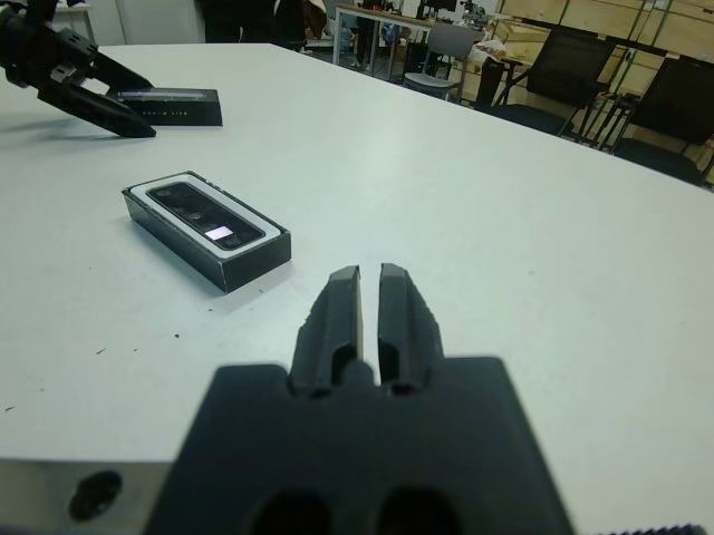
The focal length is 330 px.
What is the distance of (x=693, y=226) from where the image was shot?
34.9 centimetres

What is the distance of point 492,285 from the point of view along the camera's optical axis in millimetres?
228

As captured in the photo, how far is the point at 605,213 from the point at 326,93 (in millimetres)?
450

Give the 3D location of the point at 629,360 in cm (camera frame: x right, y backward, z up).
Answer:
(15.3, -19.3, -4.4)

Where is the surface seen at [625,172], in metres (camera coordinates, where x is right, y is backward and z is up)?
(0.354, -0.452, 0.157)

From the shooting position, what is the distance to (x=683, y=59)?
1821mm

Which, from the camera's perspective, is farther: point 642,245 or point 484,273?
point 642,245

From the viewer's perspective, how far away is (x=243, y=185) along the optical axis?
285 millimetres

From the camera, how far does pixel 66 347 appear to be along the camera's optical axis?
0.150 meters

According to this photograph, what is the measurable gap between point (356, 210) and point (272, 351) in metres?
0.155

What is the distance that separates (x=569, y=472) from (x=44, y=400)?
220 mm

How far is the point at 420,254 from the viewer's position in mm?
244

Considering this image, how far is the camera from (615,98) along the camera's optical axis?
6.624 ft

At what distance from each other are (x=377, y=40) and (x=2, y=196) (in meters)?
4.106

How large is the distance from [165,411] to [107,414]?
0.071ft

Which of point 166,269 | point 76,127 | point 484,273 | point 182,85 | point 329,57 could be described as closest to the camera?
point 166,269

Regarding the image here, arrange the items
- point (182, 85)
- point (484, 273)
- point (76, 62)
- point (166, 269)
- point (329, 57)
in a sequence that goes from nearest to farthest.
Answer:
point (166, 269) < point (484, 273) < point (76, 62) < point (182, 85) < point (329, 57)

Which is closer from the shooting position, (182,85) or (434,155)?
(434,155)

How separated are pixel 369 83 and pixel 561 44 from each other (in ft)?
7.175

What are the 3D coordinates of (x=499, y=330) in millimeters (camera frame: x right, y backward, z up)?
(78, -197, -26)

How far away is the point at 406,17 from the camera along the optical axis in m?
3.057

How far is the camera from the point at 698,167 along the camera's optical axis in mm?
1884

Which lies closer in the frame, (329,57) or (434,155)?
(434,155)
